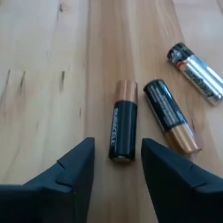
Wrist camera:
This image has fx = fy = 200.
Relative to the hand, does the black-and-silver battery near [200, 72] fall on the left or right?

Right

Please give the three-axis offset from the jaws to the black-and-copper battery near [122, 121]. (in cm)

Right: 0.1 centimetres, up: 1.5 centimetres and forward: 0.3 centimetres

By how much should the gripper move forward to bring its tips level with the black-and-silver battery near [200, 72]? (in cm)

3.4 centimetres

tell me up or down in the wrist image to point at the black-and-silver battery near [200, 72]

Up

